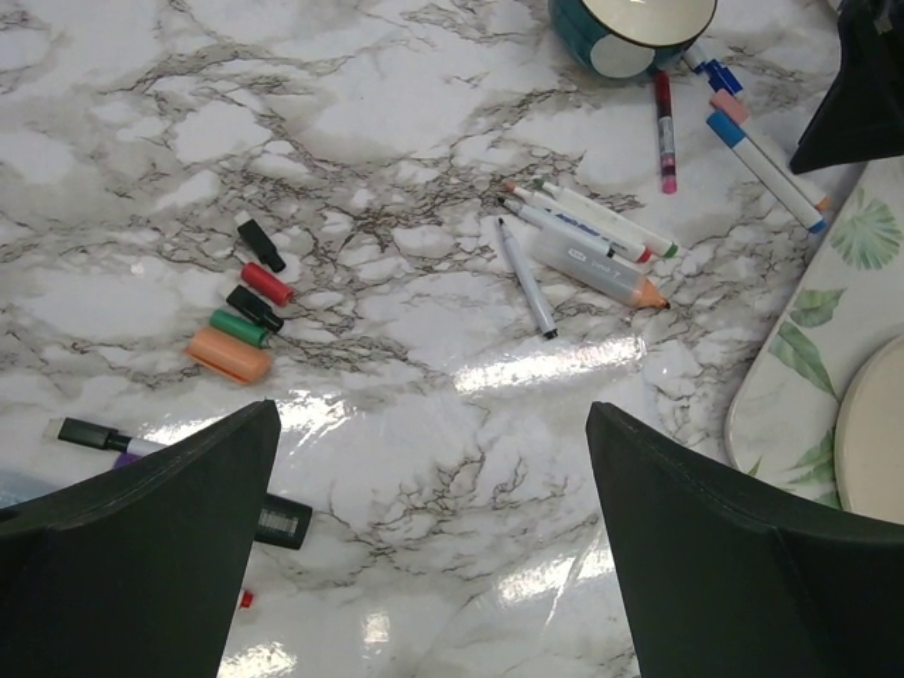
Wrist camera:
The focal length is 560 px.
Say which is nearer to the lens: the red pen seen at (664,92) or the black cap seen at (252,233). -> the black cap
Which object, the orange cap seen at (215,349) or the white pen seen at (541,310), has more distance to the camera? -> the white pen
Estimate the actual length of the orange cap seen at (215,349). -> 42 millimetres
